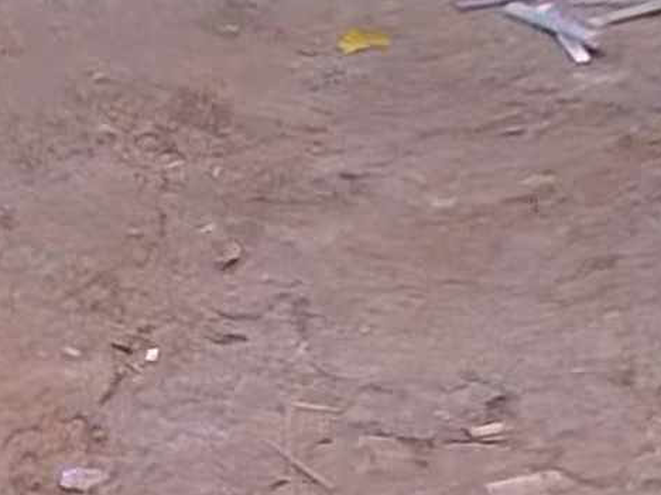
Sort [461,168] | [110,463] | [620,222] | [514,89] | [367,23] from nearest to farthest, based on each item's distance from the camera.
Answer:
[110,463] → [620,222] → [461,168] → [514,89] → [367,23]

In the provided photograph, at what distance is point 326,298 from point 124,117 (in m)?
0.736

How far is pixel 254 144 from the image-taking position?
1.787 m

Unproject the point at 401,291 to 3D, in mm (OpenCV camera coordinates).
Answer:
(97, 60, 1345)

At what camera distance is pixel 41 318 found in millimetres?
1335

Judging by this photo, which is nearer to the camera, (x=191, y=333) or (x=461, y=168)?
(x=191, y=333)

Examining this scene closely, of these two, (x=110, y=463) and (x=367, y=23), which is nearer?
(x=110, y=463)

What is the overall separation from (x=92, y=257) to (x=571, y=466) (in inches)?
30.34

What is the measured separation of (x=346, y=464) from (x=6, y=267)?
0.649m

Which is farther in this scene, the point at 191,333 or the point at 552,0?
the point at 552,0

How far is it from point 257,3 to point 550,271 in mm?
1223

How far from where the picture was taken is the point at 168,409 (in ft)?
3.829

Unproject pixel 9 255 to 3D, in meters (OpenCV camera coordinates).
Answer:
(-0.499, 0.014, 1.478)

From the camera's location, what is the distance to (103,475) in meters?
1.079

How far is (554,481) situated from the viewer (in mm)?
1057

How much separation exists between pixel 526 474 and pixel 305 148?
2.539 ft

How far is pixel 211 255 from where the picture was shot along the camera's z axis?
56.64 inches

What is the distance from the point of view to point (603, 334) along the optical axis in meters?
1.213

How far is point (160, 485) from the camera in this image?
1059 millimetres

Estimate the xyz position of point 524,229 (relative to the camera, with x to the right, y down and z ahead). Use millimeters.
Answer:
(281, -27, 1440)

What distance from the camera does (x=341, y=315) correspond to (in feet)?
4.210

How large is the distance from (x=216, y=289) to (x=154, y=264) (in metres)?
0.125

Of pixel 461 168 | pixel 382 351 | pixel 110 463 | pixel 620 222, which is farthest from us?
pixel 461 168
